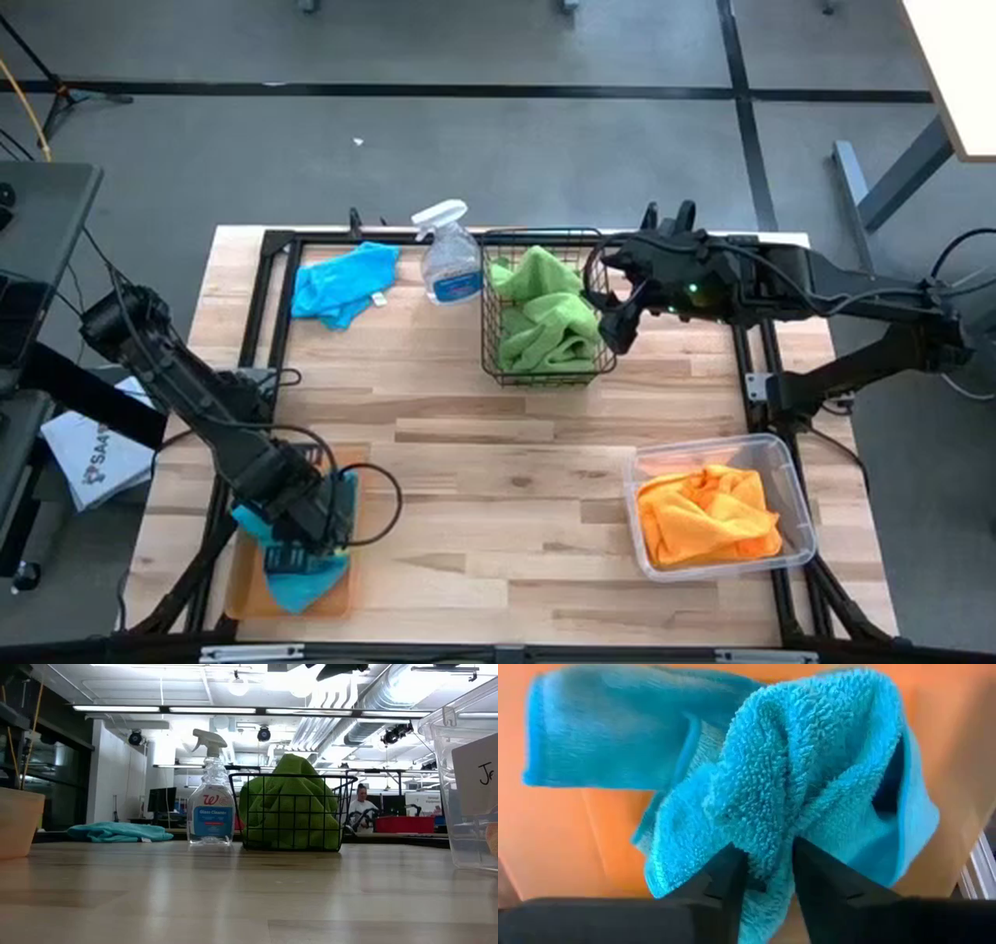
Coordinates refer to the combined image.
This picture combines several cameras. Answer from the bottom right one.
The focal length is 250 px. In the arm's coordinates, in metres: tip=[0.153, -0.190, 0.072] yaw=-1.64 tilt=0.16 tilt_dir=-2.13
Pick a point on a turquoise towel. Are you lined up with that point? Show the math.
Turquoise towel: pixel (766, 847)
Where the gripper would land: (772, 850)
Gap right in the picture ≈ -0.005 m
Gap up in the picture ≈ 0.010 m
Picture right, in the arm's axes = (cos(yaw), sin(yaw)) = (cos(-1.64), sin(-1.64)) = (-0.069, -0.998)
Picture up, in the arm's axes = (-sin(yaw), cos(yaw)) = (0.998, -0.069)
Move = gap right × picture right + gap up × picture up = -0.005 × (-0.069, -0.998) + 0.010 × (0.998, -0.069) = (0.010, 0.004) m
Goal = tip + move = (0.153, -0.190) + (0.010, 0.004) = (0.163, -0.186) m
Distance to move = √(0.010² + 0.004²) = 0.011 m
Lined up (within 0.02 m)? 0.011 < 0.02, so yes
